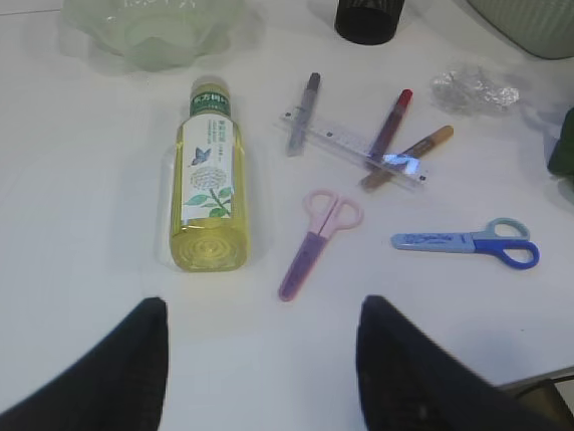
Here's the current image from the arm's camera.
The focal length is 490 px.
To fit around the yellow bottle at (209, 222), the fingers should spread 2.2 inches.
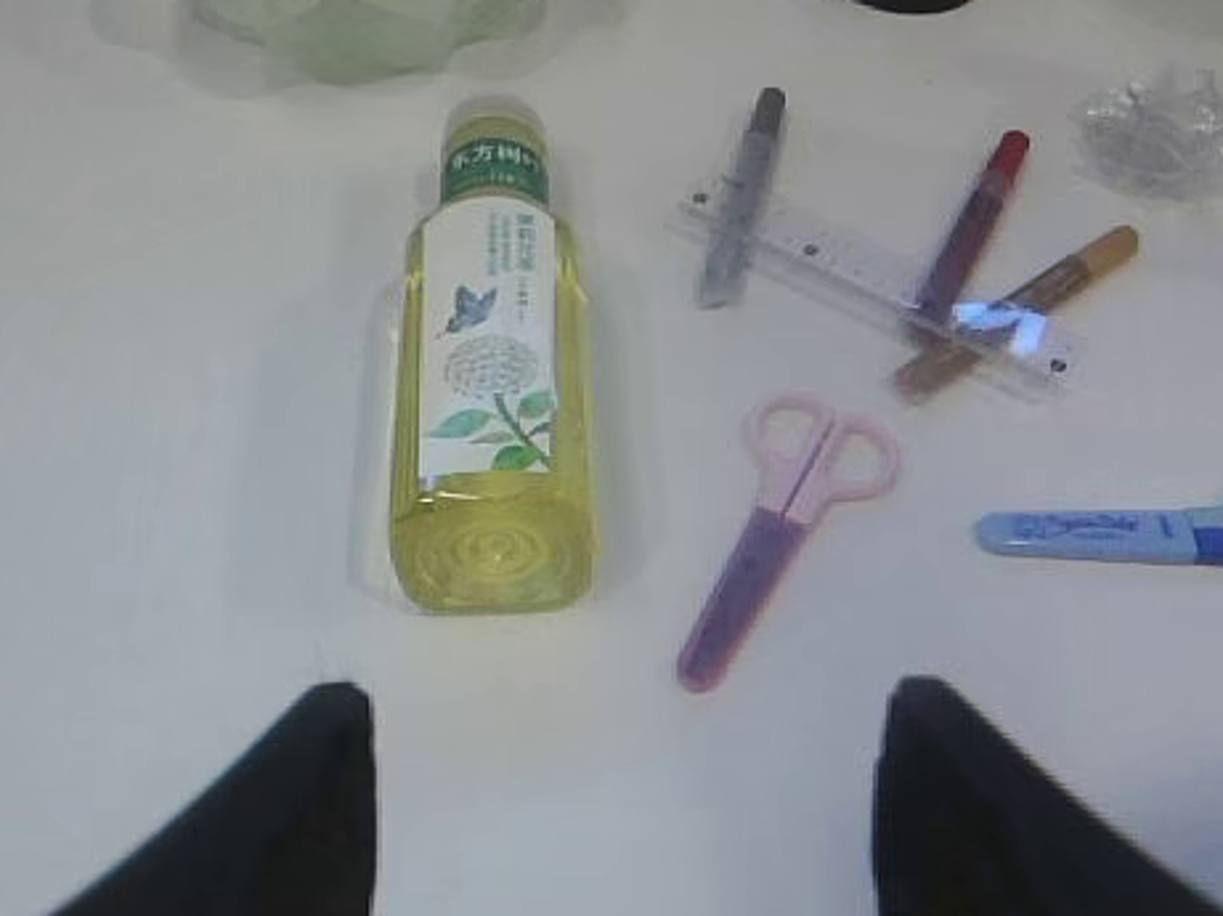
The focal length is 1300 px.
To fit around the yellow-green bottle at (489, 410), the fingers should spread 2.3 inches.
